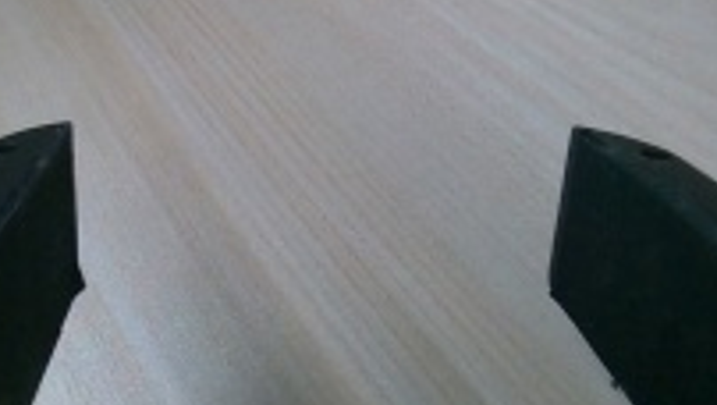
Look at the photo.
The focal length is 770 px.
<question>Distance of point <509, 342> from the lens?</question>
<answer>13.7 centimetres.</answer>
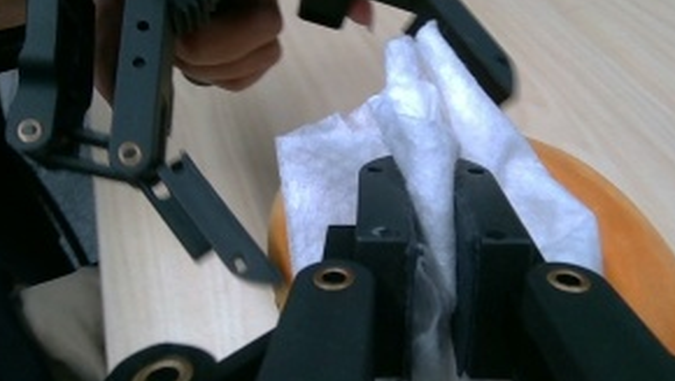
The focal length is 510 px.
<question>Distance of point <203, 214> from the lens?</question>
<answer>12.4 centimetres.</answer>
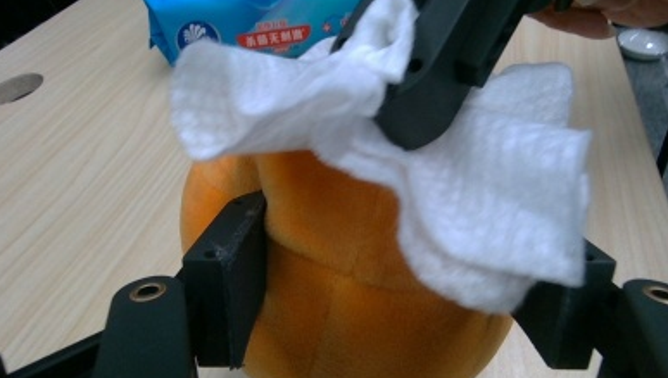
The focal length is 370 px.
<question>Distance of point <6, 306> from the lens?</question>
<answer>20.4 centimetres.</answer>
